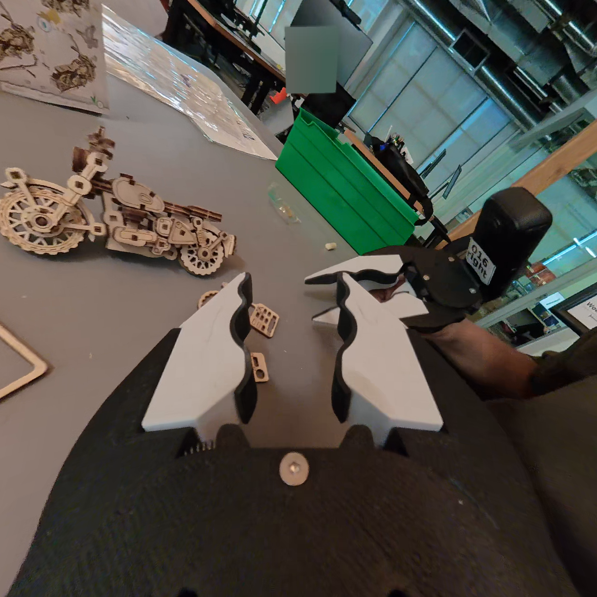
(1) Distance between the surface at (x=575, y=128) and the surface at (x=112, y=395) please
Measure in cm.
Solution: 538.9
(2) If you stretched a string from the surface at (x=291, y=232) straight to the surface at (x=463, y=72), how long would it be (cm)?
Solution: 705.8
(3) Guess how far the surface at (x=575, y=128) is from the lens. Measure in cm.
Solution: 328.6
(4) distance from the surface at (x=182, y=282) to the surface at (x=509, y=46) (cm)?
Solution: 570.2
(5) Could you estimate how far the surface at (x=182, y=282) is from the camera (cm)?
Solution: 18.6
